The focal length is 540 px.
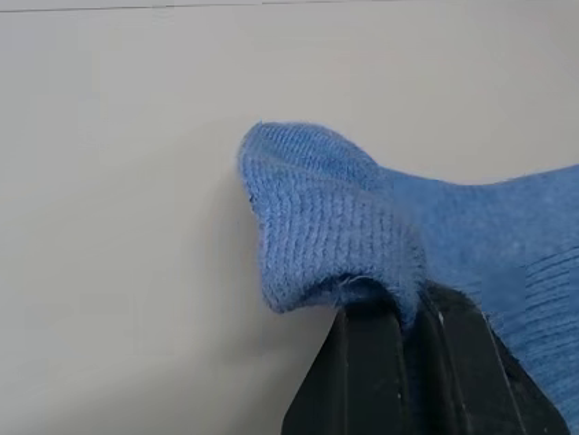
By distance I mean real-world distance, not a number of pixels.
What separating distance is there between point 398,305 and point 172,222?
0.065 meters

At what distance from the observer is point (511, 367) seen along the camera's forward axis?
0.066 metres

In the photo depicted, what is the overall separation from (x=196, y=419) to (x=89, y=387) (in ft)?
0.064

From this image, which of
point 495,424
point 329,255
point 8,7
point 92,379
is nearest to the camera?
point 495,424

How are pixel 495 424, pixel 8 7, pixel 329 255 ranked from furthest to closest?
pixel 8 7, pixel 329 255, pixel 495 424

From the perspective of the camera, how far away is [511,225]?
11.9 cm

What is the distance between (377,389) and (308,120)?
0.352ft

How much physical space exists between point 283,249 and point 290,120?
7.9 centimetres

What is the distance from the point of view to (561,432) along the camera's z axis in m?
0.059

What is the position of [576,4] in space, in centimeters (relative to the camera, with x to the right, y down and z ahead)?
(15.0, -11.2, 27.4)

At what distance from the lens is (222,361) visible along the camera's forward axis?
10.4 centimetres

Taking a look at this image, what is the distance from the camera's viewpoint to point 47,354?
10.1 centimetres

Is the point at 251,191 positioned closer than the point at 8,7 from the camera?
Yes

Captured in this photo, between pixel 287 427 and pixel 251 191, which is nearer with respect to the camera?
pixel 287 427

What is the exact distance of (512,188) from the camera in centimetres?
13.2

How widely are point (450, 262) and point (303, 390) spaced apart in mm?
56

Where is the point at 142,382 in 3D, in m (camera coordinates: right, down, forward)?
(-0.026, 0.030, 0.100)

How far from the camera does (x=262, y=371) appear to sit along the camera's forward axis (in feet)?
0.339

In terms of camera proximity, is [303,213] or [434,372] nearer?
[434,372]

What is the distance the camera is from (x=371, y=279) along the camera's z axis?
0.077 meters

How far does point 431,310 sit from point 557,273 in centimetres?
5.1

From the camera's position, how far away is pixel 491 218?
0.399ft

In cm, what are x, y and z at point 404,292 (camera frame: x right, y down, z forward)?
(1.6, 1.1, 7.7)
